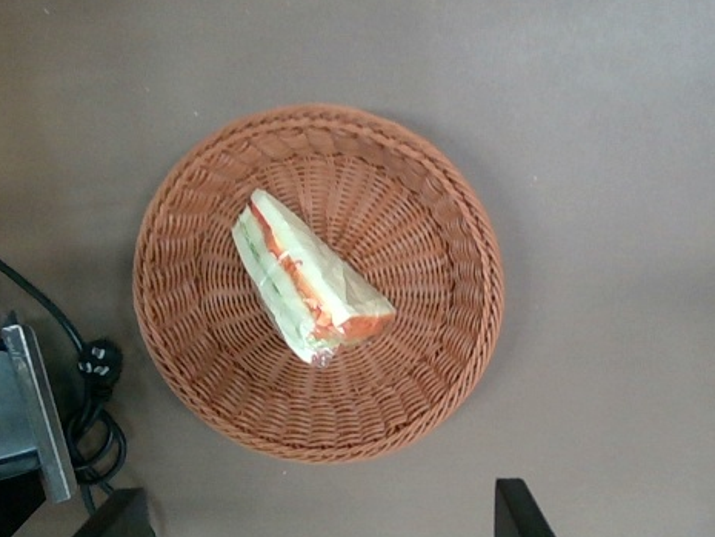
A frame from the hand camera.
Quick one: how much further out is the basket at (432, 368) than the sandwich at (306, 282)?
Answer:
3.5 in
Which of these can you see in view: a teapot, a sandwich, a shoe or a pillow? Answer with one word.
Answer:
Sandwich
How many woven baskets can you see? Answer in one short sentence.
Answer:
I can see one woven basket.
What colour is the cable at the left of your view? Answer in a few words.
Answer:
It is black.
